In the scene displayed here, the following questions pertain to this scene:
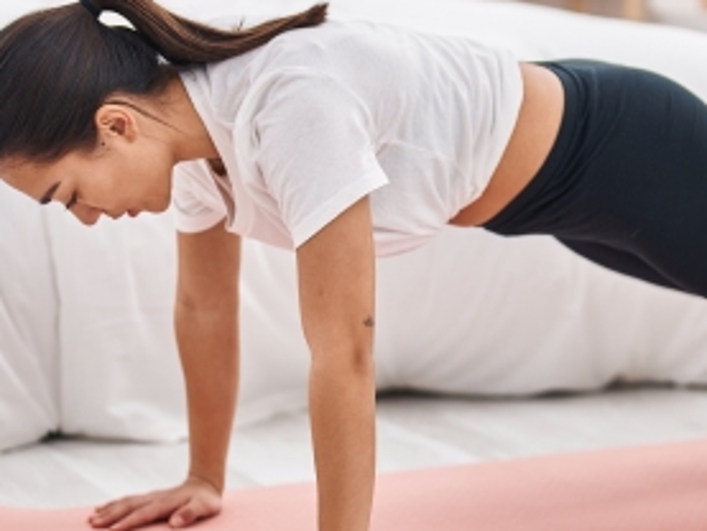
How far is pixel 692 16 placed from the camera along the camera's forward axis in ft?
16.1

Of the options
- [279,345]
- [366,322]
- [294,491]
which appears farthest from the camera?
[279,345]

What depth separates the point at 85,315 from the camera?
8.99 feet

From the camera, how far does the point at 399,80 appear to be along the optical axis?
1930mm

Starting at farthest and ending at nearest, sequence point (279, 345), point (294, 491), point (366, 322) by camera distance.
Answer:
point (279, 345)
point (294, 491)
point (366, 322)

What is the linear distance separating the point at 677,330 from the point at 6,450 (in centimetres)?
109

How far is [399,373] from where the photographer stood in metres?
3.01

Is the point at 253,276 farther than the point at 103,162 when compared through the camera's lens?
Yes

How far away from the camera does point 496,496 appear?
2.45m

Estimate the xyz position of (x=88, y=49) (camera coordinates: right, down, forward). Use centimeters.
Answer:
(-26, -21, 189)

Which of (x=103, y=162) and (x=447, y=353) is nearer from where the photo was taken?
(x=103, y=162)

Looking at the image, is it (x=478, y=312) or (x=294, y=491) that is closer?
(x=294, y=491)

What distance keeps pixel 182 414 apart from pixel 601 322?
0.71 meters

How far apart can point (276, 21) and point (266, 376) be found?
1.03m

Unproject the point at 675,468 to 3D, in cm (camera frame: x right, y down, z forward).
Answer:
(44, 28, 259)

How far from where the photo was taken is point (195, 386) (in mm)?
2259

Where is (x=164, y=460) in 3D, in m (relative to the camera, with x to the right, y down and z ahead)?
(-0.26, 0.27, 2.68)

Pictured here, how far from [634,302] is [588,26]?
0.52 m

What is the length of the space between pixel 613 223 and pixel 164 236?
87cm

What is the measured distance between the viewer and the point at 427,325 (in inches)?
117

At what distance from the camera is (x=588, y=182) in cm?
209

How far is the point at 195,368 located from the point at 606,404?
3.17ft

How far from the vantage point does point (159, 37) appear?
1917 millimetres
